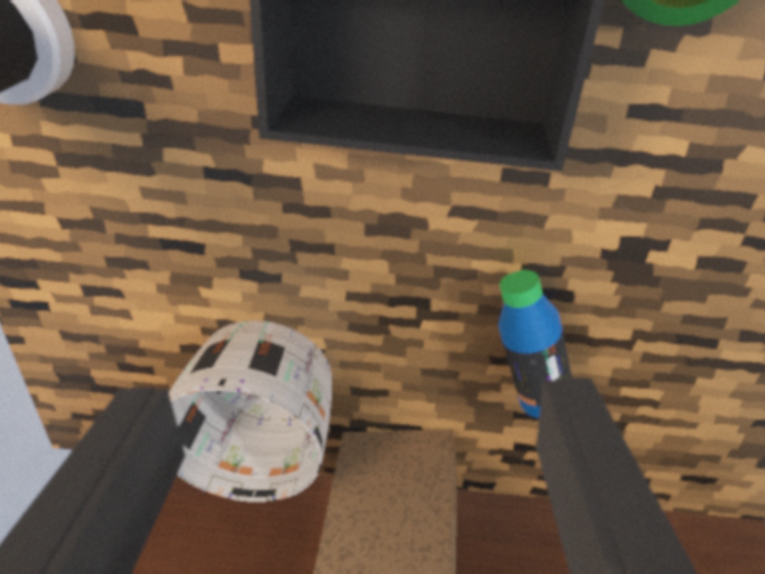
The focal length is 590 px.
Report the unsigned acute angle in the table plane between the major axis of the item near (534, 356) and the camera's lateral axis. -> about 71°
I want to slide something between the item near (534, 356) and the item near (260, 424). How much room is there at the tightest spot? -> about 157 mm
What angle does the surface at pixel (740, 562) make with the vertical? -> about 0°
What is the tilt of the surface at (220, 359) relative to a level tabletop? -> about 86°
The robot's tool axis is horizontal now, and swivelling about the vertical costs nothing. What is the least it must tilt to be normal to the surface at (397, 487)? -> about 0°
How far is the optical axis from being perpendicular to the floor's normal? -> about 54°
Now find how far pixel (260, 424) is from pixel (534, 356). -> about 284 mm
